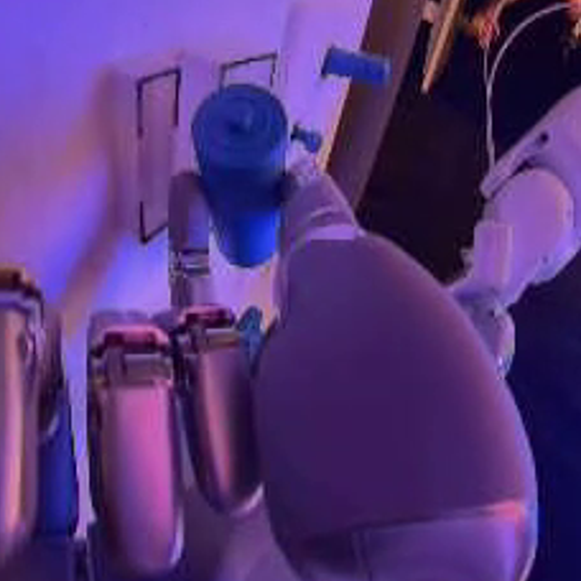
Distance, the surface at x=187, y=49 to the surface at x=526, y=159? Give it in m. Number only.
0.330
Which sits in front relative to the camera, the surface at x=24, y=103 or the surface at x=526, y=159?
surface at x=24, y=103
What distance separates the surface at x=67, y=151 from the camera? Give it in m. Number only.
0.092
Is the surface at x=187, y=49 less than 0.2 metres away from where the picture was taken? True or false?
true
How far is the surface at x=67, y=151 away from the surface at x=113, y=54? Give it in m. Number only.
0.029
